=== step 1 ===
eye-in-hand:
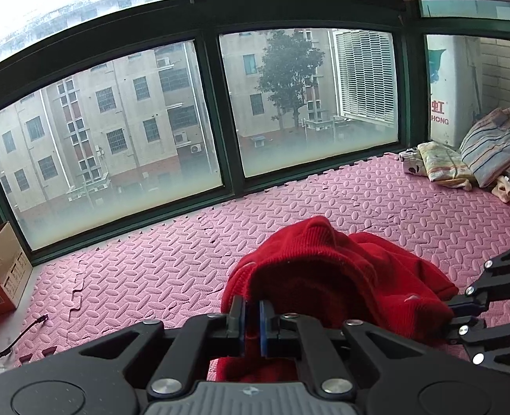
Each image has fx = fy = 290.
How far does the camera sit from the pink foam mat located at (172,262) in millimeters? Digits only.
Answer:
500
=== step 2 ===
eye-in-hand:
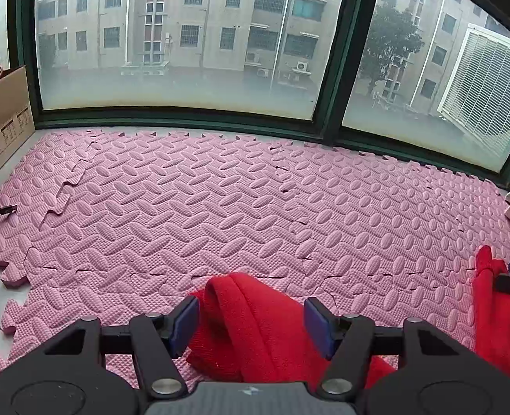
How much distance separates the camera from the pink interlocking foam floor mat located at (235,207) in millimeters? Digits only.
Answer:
335
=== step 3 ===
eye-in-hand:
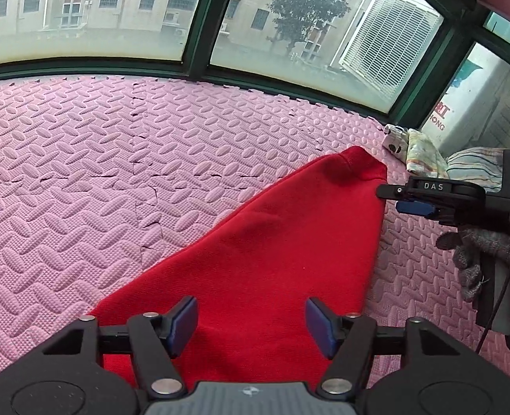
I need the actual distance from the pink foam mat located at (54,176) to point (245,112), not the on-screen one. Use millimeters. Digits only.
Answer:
329
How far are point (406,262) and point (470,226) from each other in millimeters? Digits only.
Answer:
123
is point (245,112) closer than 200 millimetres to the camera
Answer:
No.
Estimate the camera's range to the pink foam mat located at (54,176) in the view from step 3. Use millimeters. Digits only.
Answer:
263
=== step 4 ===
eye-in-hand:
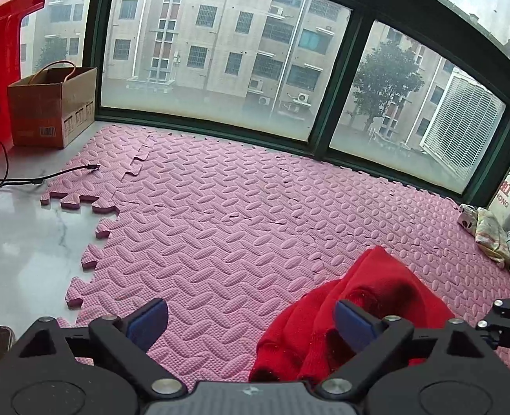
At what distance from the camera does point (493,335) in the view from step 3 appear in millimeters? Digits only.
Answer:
307
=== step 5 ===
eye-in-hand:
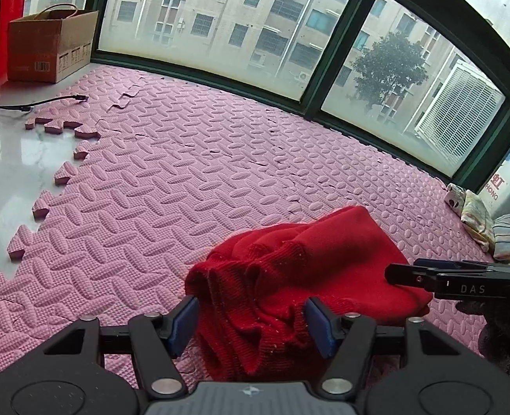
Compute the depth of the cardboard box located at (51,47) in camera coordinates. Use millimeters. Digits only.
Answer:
410
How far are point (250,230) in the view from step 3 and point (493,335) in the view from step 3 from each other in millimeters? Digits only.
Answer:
420
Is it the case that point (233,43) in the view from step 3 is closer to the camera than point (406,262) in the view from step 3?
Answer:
No.
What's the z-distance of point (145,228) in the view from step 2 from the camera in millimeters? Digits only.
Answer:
288
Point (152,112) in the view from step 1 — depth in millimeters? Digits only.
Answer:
625
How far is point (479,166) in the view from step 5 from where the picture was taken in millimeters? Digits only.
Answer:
775
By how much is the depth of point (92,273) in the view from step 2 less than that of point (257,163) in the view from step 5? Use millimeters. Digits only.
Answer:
208
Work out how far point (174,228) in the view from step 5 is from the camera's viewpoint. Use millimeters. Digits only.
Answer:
286
